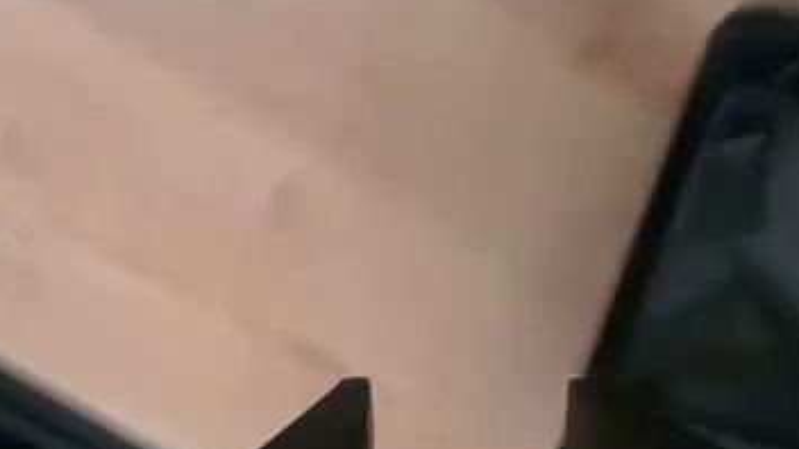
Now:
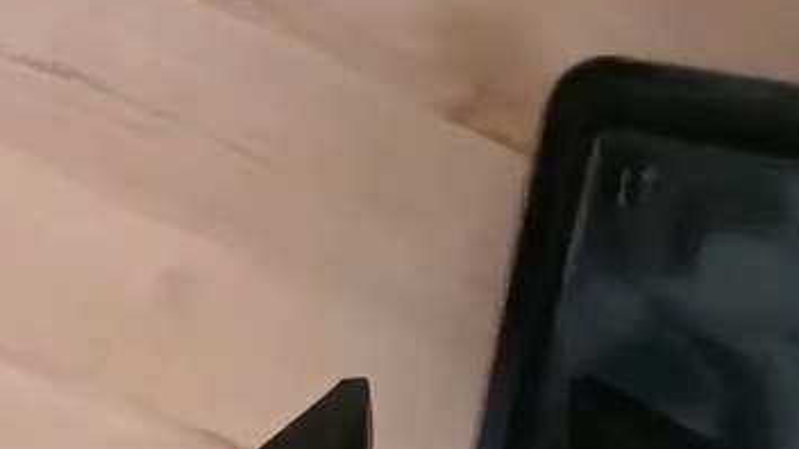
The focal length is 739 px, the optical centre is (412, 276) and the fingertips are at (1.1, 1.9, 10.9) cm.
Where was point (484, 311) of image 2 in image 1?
[592, 259]
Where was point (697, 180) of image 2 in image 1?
out of view
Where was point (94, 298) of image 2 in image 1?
[208, 208]
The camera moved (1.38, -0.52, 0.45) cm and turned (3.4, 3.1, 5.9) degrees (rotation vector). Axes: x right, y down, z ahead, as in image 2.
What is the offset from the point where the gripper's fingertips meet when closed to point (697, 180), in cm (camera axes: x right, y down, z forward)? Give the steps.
In image 1: out of view, so can't triangulate
Depth by eye ~ 13.6 cm
Right of the camera = (x - centre x) * depth / focal length = (697 - 412) * 13.6 / 739 = 5.2 cm
Down from the camera = (y - centre y) * depth / focal length = (180 - 276) * 13.6 / 739 = -1.8 cm
Offset = (right, down, depth) - fingertips = (5.2, -1.8, 13.6) - (1.1, 1.9, 10.9) = (4.1, -3.7, 2.7) cm
Between the fingers? no
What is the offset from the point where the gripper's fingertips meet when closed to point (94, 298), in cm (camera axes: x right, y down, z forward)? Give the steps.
In image 1: (208, 208)
Lens distortion: small
Without the rotation = (208, 208) rotated by (-3.4, -3.1, -5.9) degrees = (161, 275)
Disparity in x = 161 - 94 = 67 px
Pixels from centre = 161 - 412 = -251 px
Depth = (focal length * move right - pixels from centre * move ahead) / disparity = (739 * 1.38 - (-251) * 0.45) / 67 = (1019.82 - (-112.95)) / 67 = 1132.77 / 67 = 16.9 cm
Right of the camera = (x - centre x) * depth / focal length = (94 - 412) * 16.9 / 739 = -7.3 cm
Down from the camera = (y - centre y) * depth / focal length = (298 - 276) * 16.9 / 739 = 0.5 cm
Offset = (right, down, depth) - fingertips = (-7.3, 0.5, 16.9) - (1.1, 1.9, 10.9) = (-8.4, -1.4, 6.0) cm
Between the fingers? no
